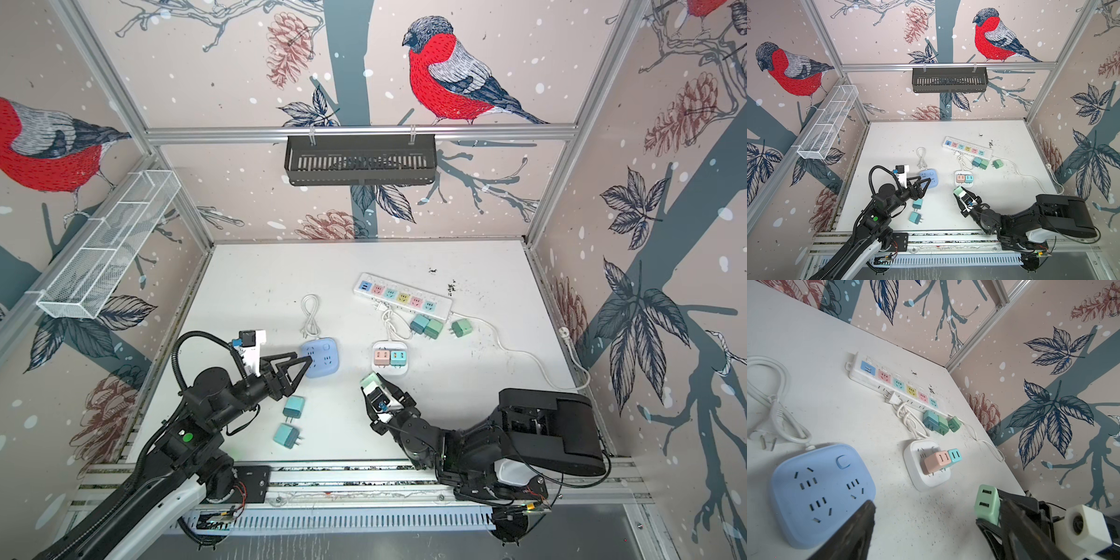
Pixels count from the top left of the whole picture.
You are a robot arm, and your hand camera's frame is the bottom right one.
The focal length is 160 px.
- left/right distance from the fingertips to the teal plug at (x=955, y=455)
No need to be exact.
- 0.04 m right
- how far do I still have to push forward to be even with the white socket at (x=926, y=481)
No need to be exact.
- 0.16 m
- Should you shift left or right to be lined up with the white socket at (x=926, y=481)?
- left
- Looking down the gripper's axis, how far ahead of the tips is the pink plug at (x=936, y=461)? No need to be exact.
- 0.16 m
